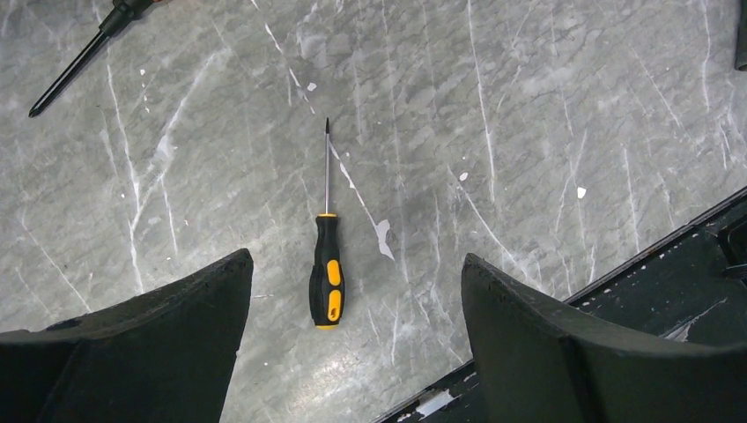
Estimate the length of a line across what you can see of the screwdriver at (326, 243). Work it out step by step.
Actual size ~ 15.7 cm
Opposite edges: (326, 121), (326, 329)
Apparent size = 329 - 121 = 208 px
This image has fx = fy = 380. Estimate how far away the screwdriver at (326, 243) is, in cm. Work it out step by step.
Distance from the camera = focal length * actual size / apparent size = 380 * 15.7 / 208 = 28.7 cm
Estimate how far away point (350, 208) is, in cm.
30.2
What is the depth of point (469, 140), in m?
0.317
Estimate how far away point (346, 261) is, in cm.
30.0
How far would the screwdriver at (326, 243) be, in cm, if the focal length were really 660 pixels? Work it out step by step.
Distance from the camera = focal length * actual size / apparent size = 660 * 15.7 / 208 = 49.8 cm
